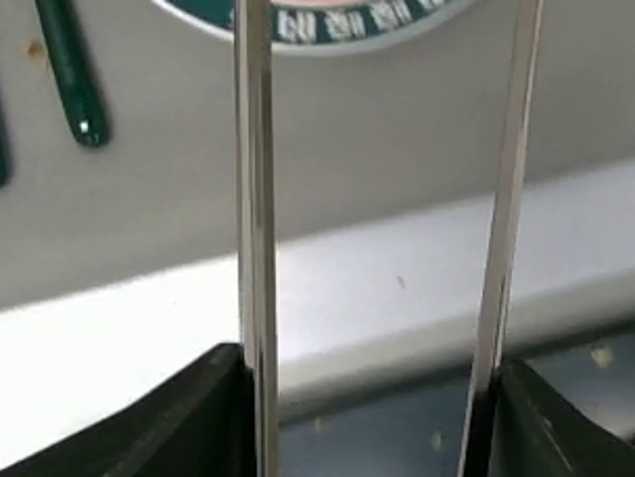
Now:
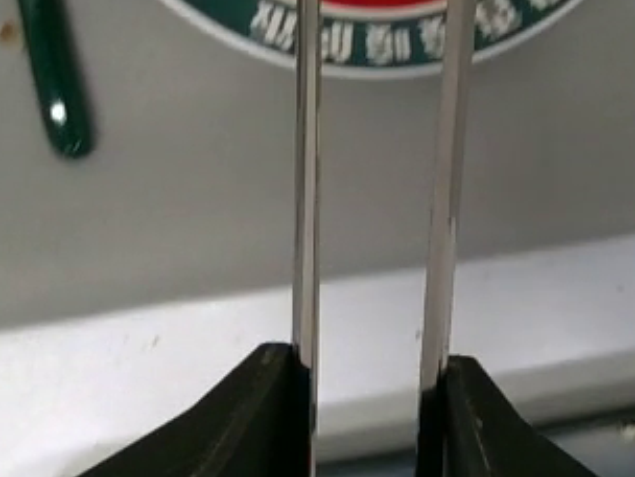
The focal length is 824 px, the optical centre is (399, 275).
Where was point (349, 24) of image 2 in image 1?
[311, 11]
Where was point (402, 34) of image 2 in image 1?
[355, 15]
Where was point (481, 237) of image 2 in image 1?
[444, 185]
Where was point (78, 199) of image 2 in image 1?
[101, 182]
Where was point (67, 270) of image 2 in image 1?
[96, 244]
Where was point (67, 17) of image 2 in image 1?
[82, 32]
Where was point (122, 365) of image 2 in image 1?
[148, 326]
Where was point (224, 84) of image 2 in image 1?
[214, 75]
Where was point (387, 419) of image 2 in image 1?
[385, 361]
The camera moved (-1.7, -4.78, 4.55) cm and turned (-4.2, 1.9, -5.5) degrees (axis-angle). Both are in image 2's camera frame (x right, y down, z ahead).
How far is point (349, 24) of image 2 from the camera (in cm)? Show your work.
Same point in image 1: (311, 11)
Lens distortion: small
With the camera's turn undone = (311, 11) rotated by (4.2, -1.9, 5.5) degrees = (310, -67)
Parallax in y = -67 - 24 = -91 px
Pixels from centre = -67 - 275 = -342 px
Depth = (focal length * move down - pixels from centre * move ahead) / parallax = (824 * (-4.78) - (-342) * 4.55) / (-91) = (-3938.72 - (-1556.1)) / (-91) = -2382.62 / (-91) = 26.2 cm
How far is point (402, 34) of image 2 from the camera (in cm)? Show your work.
Same point in image 1: (355, 15)
Lens distortion: small
With the camera's turn undone = (355, 15) rotated by (4.2, -1.9, 5.5) degrees = (355, -58)
Parallax in y = -58 - 34 = -92 px
Pixels from centre = -58 - 275 = -333 px
Depth = (focal length * move down - pixels from centre * move ahead) / parallax = (824 * (-4.78) - (-333) * 4.55) / (-92) = (-3938.72 - (-1515.15)) / (-92) = -2423.57 / (-92) = 26.3 cm
